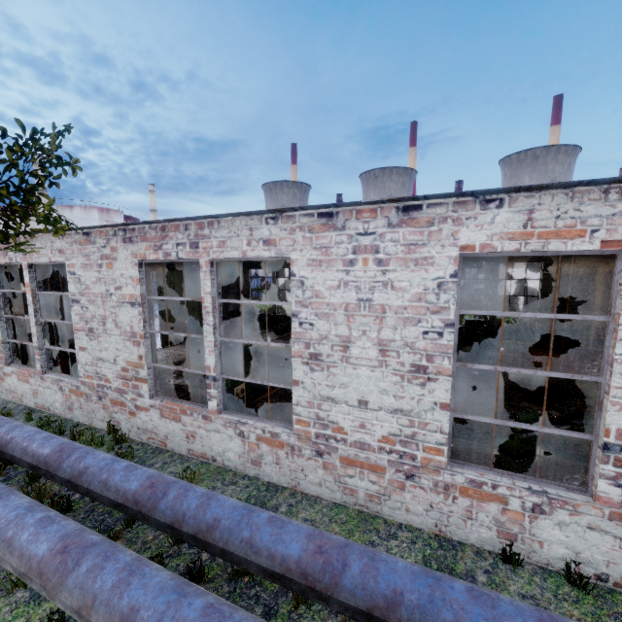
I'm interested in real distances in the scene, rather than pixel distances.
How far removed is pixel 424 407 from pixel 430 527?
6.38 ft

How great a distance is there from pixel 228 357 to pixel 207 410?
128cm

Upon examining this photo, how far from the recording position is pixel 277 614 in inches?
146

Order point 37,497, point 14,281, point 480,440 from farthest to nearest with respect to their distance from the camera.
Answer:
point 14,281 → point 480,440 → point 37,497

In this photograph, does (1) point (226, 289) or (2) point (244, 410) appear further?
(1) point (226, 289)

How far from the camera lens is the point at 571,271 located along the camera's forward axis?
1334 cm

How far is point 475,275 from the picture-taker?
52.9 metres

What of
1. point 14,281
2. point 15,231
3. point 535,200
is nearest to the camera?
point 535,200

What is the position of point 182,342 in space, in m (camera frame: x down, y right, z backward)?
(1.71, -6.97, -16.84)

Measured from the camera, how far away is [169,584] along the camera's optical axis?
2.80 metres

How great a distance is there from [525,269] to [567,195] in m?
22.6

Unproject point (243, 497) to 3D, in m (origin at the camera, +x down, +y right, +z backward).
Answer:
(3.36, -1.22, -5.62)

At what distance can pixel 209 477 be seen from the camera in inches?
242

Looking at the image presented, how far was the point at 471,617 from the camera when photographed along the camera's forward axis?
8.37 ft

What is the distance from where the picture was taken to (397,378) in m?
4.75

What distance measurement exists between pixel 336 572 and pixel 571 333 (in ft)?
50.8

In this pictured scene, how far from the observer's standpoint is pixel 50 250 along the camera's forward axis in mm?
7926

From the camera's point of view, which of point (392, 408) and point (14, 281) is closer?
point (392, 408)

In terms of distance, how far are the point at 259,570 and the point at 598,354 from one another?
43.1 ft

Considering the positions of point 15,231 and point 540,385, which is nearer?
point 15,231

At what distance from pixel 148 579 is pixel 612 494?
17.5ft

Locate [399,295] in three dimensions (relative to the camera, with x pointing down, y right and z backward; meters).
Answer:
(-0.22, 1.31, -4.58)

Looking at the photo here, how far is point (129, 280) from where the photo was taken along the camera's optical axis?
6875mm
